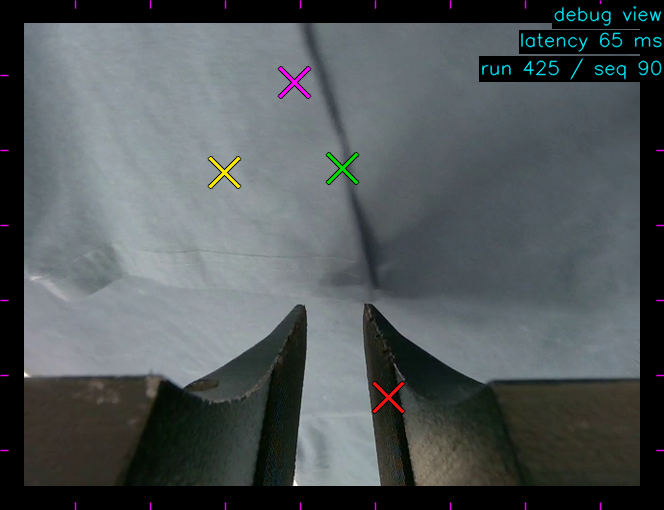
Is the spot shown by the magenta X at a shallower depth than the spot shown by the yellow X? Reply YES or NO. YES
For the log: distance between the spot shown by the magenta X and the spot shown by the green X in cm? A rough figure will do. 3 centimetres
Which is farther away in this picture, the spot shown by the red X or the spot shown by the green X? The spot shown by the green X
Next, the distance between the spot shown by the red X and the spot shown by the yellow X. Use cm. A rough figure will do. 10 centimetres
